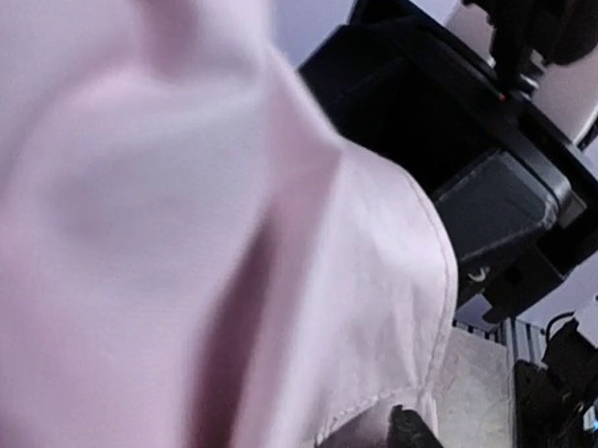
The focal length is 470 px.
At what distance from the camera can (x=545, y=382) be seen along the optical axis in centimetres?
49.1

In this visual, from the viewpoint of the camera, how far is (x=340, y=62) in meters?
0.111

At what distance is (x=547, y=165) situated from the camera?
0.335 feet

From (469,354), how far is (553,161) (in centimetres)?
55.6

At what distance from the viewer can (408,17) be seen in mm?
123

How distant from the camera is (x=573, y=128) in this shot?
11.5 cm

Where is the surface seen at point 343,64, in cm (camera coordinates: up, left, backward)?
(3.9, -1.1, -11.0)

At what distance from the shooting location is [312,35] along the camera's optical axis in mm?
646

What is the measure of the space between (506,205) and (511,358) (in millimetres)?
620

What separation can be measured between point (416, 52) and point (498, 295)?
0.077 meters

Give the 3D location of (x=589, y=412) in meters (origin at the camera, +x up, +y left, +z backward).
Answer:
(-0.265, -0.396, -0.521)

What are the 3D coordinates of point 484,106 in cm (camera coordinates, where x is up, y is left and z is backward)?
(3.0, -4.7, -11.0)

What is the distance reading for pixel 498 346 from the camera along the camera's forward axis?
2.092 ft

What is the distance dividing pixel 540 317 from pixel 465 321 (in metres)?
0.137

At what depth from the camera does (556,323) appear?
704 millimetres

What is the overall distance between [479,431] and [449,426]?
40 mm

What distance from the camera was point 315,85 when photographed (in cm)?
10.6

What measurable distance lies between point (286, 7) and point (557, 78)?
1.982 ft
